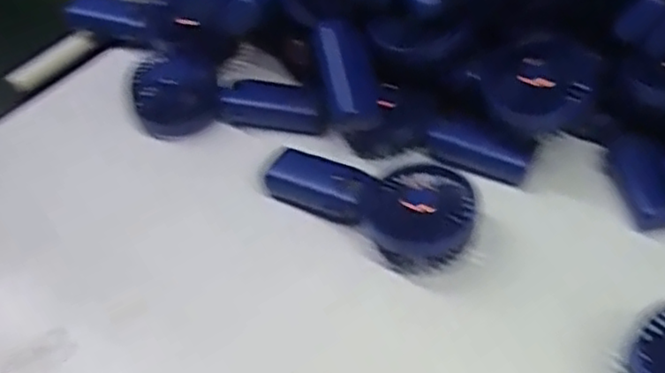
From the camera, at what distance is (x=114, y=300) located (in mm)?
547

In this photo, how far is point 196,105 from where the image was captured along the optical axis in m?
0.657

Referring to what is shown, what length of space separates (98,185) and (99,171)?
1.4cm

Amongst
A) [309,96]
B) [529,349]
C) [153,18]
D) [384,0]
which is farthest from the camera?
[153,18]

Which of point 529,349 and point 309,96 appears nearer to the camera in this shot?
point 529,349

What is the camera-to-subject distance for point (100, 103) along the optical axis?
0.669 meters

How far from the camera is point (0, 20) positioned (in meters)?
0.780

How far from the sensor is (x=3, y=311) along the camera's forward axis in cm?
54.2

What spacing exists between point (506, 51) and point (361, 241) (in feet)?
0.655

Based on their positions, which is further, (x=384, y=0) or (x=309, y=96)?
(x=309, y=96)

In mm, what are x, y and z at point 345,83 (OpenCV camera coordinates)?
(12, -86, 578)

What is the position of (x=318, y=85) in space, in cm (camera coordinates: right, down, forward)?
(-1.2, -9.3, 63.7)

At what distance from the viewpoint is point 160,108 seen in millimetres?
654

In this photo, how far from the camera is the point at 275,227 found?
58.7 centimetres

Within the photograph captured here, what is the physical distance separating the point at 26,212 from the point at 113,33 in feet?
0.816

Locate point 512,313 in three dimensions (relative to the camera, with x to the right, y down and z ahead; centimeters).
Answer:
(13.4, 9.5, 50.3)

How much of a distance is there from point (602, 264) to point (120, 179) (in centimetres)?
41.7

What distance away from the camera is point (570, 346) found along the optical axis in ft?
1.582

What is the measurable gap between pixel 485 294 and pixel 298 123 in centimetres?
24.3

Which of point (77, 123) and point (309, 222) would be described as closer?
point (309, 222)

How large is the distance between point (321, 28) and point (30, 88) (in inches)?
13.63

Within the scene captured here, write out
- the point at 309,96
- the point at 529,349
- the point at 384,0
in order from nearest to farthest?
the point at 529,349 < the point at 384,0 < the point at 309,96

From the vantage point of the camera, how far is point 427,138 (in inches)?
23.47
